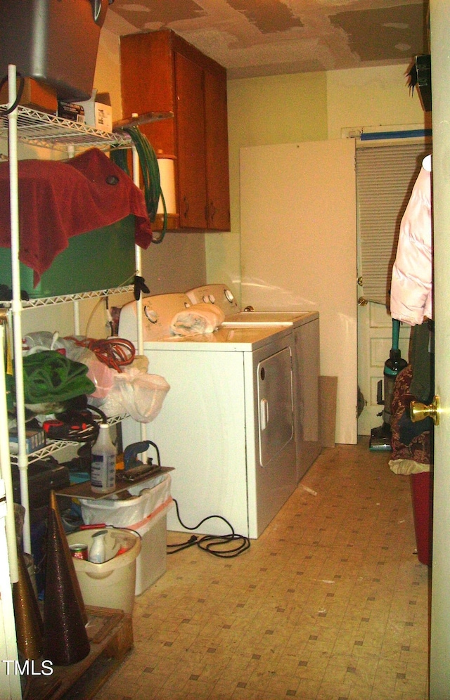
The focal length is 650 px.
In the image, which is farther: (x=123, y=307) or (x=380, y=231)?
(x=380, y=231)

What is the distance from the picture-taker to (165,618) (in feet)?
7.61

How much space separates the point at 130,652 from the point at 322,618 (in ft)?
2.23

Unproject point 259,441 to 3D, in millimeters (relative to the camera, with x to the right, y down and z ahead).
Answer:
(156, 417, 2953)

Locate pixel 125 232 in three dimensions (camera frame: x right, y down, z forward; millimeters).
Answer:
(-401, -472, 2600)

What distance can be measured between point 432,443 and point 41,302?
1.42 m

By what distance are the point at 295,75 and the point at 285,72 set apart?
3.4 inches

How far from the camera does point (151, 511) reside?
254cm

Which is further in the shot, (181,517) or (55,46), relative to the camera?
(181,517)

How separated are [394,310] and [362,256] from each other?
2.55 m

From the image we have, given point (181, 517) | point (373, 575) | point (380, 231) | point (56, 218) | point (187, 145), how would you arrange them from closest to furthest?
point (56, 218)
point (373, 575)
point (181, 517)
point (187, 145)
point (380, 231)

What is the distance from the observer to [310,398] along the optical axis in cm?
389

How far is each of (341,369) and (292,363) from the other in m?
1.01

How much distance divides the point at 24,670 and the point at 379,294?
3.39 meters

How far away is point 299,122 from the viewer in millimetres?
4465

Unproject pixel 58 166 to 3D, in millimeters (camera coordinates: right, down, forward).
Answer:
(-544, -597, 2102)

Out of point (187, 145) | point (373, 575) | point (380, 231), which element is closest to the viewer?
point (373, 575)

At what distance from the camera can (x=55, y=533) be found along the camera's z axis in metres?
1.90

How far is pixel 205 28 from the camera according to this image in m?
3.41

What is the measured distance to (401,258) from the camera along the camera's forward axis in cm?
193

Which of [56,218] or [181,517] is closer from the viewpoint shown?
[56,218]

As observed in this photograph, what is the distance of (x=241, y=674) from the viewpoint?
6.53 ft

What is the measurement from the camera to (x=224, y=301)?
4066 mm
